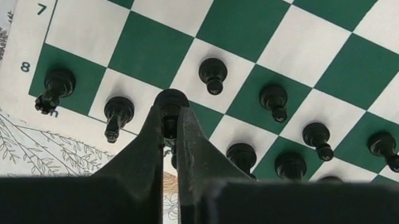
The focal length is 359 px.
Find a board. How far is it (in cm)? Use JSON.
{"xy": [318, 44], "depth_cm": 19.1}
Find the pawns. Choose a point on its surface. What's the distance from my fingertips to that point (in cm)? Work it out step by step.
Where the fingertips would meet: pixel (173, 112), depth ≈ 14.9 cm
Pawns: pixel (272, 98), depth ≈ 20.0 cm
Forward = object depth − fingertip depth = 20.0 − 14.9 = 5.1 cm
Right of the fingertips ≈ 5.5 cm
Down from the fingertips ≈ -0.1 cm
Straight-line distance = √(forward² + right² + down²) = √(5.1² + 5.5² + (-0.1)²) = 7.5 cm
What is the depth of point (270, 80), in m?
0.202
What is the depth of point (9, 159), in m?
0.239
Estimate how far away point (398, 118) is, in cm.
21.0
